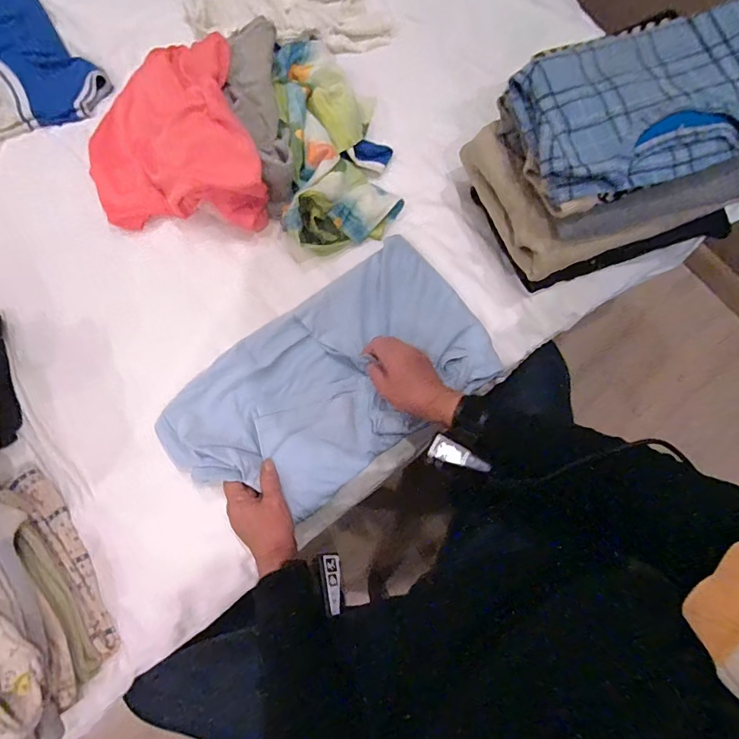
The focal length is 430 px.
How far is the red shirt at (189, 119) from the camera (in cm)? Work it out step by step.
Endpoints: (180, 45), (180, 219)
Physical size ≈ 24.8 cm
Apparent size = 219 − 45 = 174 px
Distance = focal length × physical size / apparent size = 430 × 24.8 / 174 = 61.3 cm
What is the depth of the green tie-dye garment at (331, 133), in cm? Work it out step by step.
Endpoints: (314, 40), (323, 255)
Physical size ≈ 31.5 cm
Apparent size = √((323 − 314)² + (255 − 40)²) = 215 px
Distance = focal length × physical size / apparent size = 430 × 31.5 / 215 = 63.0 cm
